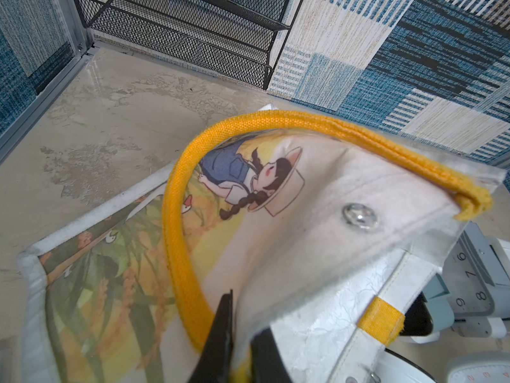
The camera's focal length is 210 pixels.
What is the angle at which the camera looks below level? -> 54°
